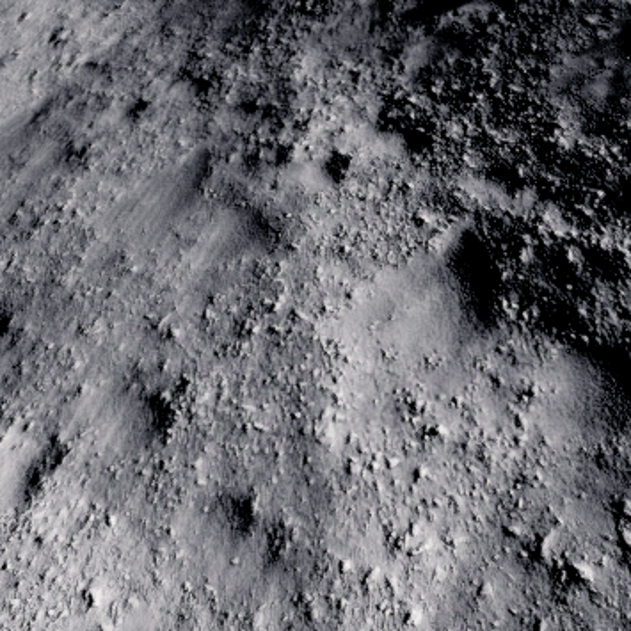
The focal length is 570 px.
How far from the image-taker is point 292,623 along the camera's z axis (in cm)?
375

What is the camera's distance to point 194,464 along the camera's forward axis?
189 inches

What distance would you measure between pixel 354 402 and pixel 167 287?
2.73m

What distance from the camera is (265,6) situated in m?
9.93

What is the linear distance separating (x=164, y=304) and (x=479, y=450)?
361 centimetres

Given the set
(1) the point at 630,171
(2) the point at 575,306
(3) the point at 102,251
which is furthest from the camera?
(3) the point at 102,251

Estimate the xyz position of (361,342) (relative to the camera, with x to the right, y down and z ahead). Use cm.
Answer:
(43, 22, 492)

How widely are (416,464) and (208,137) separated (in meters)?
5.72

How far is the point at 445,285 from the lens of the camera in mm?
5061

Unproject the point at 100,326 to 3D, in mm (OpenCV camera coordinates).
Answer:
(-2147, 90, 6338)

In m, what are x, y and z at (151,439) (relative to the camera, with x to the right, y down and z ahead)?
(-1.31, 1.03, 5.12)

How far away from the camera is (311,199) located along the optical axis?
635 cm

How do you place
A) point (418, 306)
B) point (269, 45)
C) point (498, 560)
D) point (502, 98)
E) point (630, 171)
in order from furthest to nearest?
point (269, 45) → point (502, 98) → point (630, 171) → point (418, 306) → point (498, 560)

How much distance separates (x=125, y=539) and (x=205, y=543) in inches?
26.3

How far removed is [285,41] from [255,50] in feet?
1.68

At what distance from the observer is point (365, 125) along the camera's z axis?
704 cm

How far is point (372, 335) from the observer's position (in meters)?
4.93

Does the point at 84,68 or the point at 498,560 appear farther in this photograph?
the point at 84,68

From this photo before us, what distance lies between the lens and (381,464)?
417 cm

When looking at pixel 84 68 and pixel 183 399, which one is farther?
pixel 84 68

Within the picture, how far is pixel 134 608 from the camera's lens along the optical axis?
4176 millimetres

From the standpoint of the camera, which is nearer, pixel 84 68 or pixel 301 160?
pixel 301 160

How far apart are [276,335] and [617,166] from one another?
3873 mm
